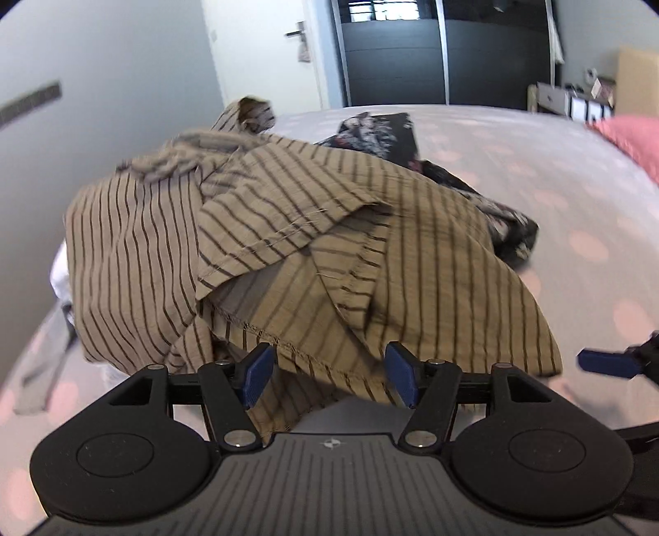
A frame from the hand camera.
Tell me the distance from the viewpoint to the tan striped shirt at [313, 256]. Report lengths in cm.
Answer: Close to 17.6cm.
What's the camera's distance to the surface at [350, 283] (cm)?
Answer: Roughly 17.5cm.
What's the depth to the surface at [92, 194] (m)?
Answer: Around 0.236m.
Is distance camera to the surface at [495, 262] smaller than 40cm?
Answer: Yes
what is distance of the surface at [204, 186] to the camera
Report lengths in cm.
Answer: Somewhere near 20.8cm.
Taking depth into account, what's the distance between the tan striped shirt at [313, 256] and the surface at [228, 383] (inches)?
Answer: It's about 4.1in.
